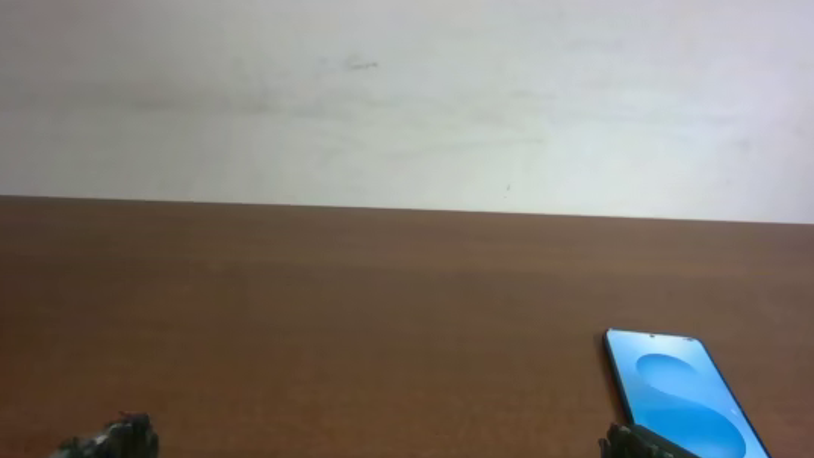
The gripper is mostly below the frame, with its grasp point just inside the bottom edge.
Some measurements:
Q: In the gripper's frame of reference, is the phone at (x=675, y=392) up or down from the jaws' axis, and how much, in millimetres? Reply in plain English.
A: In the tool frame, the vertical correction needed to align with the phone at (x=675, y=392) is 153 mm down.
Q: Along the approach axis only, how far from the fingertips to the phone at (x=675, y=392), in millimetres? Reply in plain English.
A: The fingertips would draw even with the phone at (x=675, y=392) after a forward move of 200 mm.
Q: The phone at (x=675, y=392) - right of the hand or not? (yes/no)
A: Yes.
